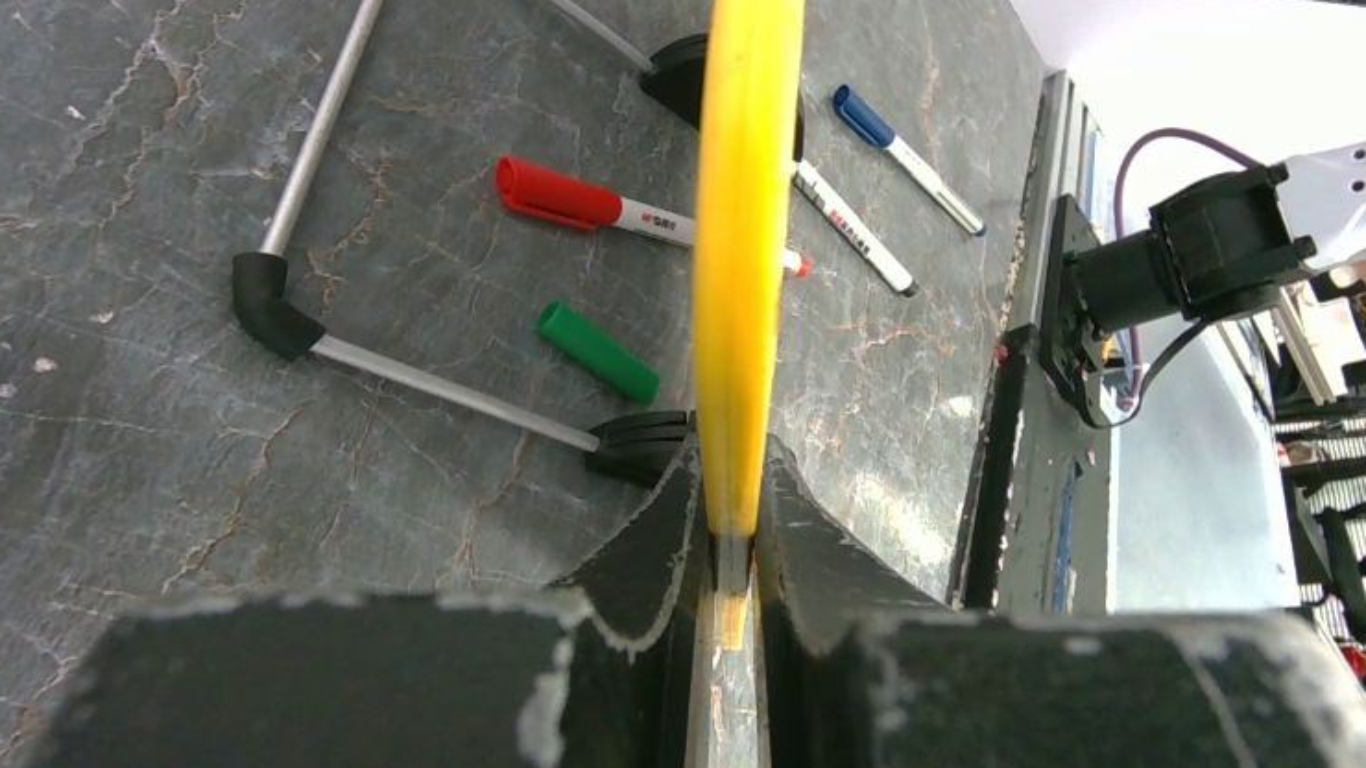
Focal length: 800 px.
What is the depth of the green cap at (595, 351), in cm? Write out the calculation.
Actual size ≈ 4.5 cm
Edges: (542, 311), (655, 396)
Size in the image = sqrt((655 - 542)^2 + (396 - 311)^2) = 141 px
Distance = focal length * actual size / size in the image = 800 * 4.5 / 141 = 25.5 cm
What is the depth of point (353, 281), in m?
0.200
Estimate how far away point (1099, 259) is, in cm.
55.5
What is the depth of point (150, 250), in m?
0.169
